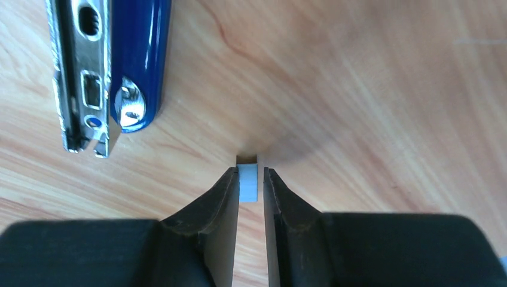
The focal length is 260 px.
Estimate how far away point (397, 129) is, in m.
0.143
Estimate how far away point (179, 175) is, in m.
0.160
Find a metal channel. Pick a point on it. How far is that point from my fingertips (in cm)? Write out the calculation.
Where the fingertips would meet: pixel (240, 173), depth ≈ 14.9 cm
Metal channel: pixel (79, 17), depth ≈ 7.2 cm
Ahead = object depth − fingertip depth = 7.2 − 14.9 = -7.7 cm
Right of the fingertips ≈ -4.2 cm
Down from the fingertips ≈ -5.3 cm
Total distance = √(ahead² + right² + down²) = √((-7.7)² + (-4.2)² + (-5.3)²) = 10.2 cm
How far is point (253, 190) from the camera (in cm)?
16.6
